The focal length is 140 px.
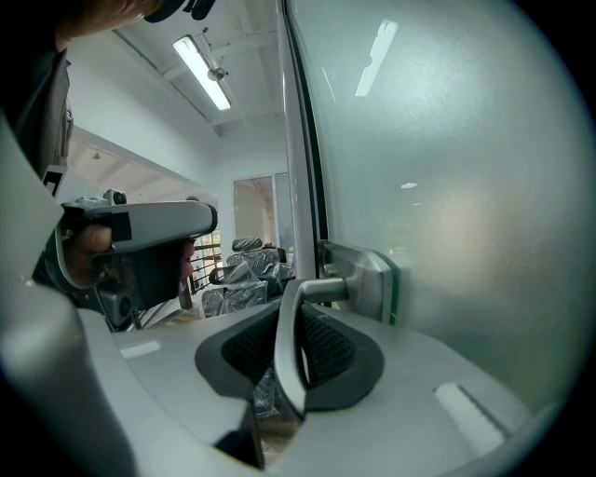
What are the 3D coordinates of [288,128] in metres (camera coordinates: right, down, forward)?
(-0.014, -0.224, 0.246)

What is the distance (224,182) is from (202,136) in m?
1.110

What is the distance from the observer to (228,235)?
3091mm

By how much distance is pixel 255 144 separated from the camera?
2.823 m

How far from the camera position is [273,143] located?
2.836 metres

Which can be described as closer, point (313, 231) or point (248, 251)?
point (313, 231)

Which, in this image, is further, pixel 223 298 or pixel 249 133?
pixel 249 133

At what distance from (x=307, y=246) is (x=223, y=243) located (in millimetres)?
3340

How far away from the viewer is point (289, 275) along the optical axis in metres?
1.590

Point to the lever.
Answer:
[287,354]

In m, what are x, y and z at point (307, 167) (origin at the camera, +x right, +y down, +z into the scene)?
(0.024, -0.130, 0.246)

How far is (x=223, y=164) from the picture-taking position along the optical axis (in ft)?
9.387

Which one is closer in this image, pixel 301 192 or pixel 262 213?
pixel 301 192

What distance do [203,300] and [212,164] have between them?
3.207m

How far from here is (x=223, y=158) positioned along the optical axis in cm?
283.8

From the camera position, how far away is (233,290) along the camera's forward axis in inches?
38.22

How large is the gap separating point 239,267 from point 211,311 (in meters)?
0.396

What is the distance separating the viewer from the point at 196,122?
6.310 feet
